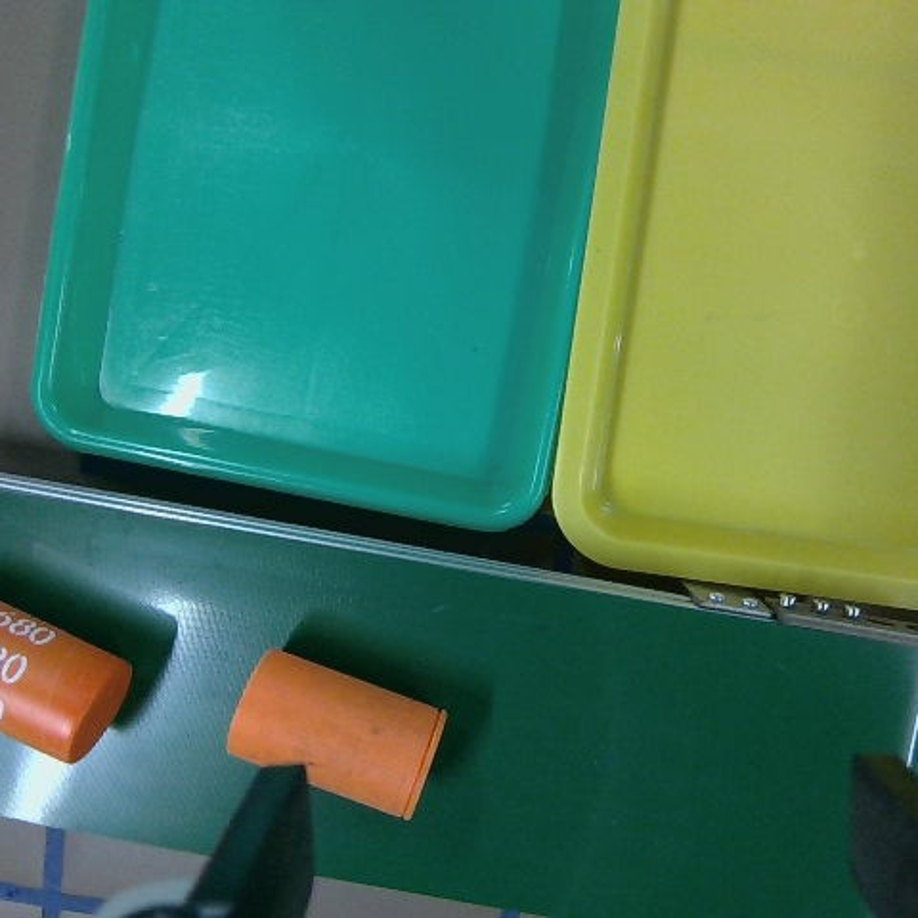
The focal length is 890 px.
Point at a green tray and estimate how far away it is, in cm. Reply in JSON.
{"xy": [324, 201], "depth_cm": 43.4}
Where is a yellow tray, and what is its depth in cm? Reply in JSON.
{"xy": [842, 373], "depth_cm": 43.6}
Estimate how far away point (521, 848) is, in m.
0.392
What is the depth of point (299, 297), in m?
0.439
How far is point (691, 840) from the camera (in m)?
0.390
